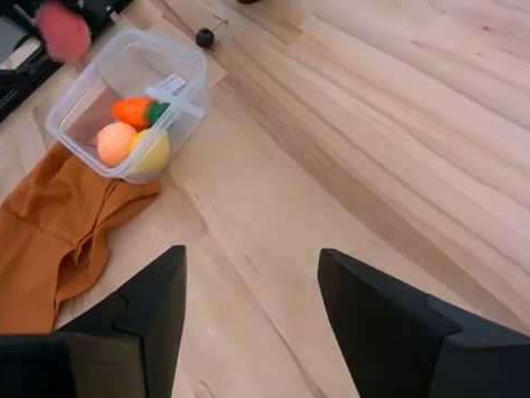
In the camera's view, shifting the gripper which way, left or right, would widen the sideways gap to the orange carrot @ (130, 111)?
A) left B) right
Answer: B
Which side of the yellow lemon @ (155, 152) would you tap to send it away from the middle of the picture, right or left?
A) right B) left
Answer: A
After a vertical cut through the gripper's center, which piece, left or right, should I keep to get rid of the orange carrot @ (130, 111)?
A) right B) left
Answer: A
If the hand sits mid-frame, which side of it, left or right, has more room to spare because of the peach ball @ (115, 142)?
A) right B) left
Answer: A
